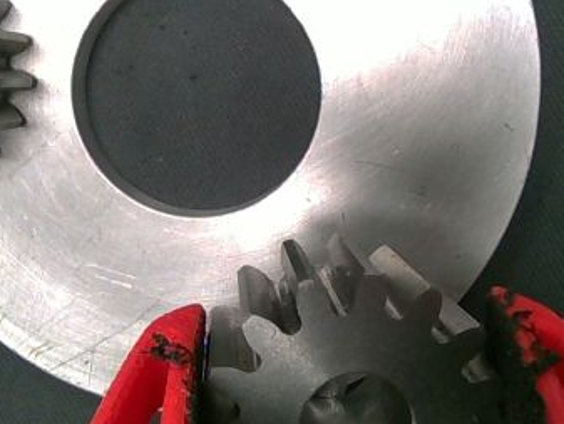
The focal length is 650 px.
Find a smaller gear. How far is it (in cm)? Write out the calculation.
Position in the image: (353, 418)
Opposite edges: (206, 385), (494, 415)
Span in the image = √((494 - 206)² + (415 - 385)²) = 290 px
Real span ≈ 3.8 cm
Depth = focal length · real span / span in the image = 650 · 3.8 / 290 = 8.5 cm
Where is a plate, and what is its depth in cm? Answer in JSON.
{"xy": [451, 160], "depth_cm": 13.0}
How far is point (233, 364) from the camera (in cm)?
8.6
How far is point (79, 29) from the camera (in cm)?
12.8
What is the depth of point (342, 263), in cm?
9.7
